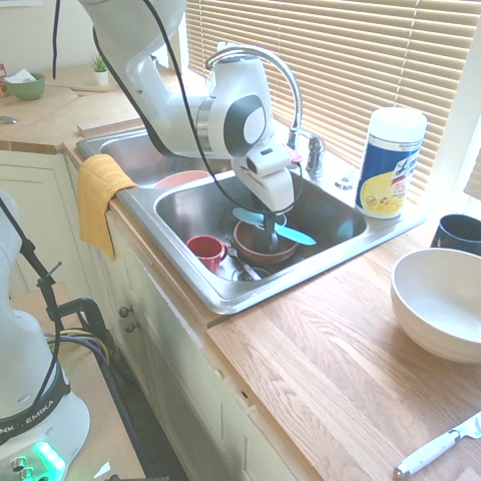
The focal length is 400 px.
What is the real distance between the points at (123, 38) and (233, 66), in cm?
21.1
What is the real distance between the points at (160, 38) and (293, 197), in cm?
34.6
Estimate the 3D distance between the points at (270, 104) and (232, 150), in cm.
12.8
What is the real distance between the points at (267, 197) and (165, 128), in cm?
21.4
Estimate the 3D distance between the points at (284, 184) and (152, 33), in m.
0.329
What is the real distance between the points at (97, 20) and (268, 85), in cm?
30.1
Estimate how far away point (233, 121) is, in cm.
56.8
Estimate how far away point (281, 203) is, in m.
0.689
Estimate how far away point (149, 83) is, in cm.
56.8
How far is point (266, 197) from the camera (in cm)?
71.9
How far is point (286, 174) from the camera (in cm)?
67.6
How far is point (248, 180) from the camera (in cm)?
77.8
